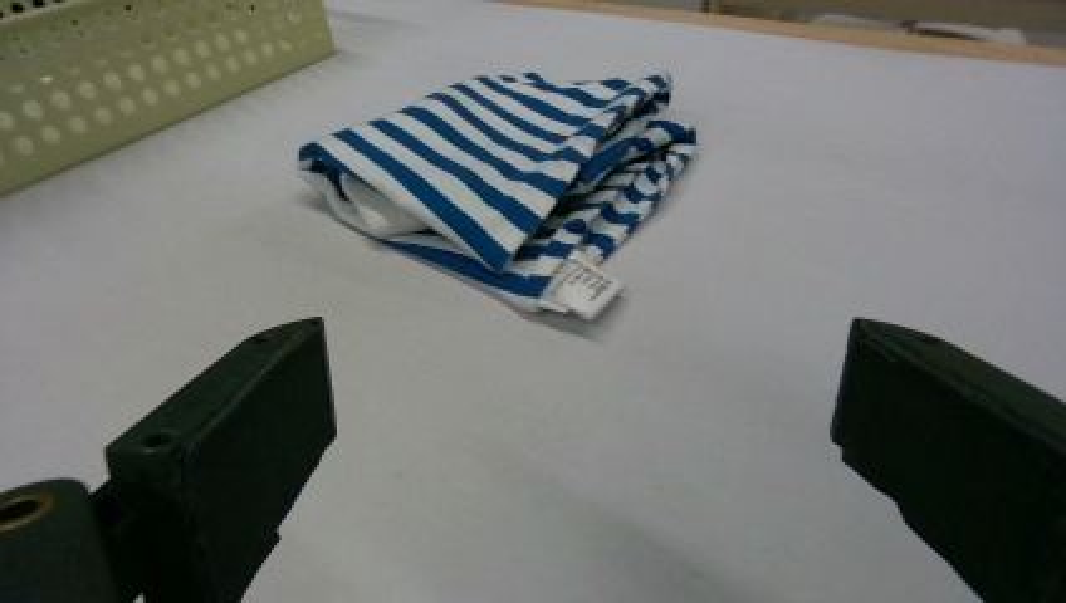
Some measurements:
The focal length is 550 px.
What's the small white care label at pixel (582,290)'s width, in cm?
2.1 centimeters
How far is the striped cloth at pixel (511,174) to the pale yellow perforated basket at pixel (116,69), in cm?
28.1 centimeters
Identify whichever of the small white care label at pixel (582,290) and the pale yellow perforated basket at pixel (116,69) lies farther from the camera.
the pale yellow perforated basket
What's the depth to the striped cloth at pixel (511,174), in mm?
233 millimeters
